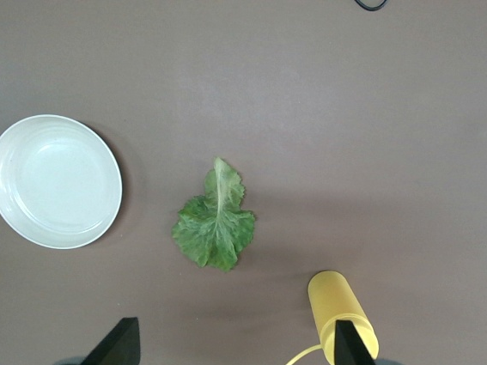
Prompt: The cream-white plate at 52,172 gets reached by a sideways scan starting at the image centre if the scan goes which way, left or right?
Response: Left.

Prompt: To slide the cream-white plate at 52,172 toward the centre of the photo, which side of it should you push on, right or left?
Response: Left.

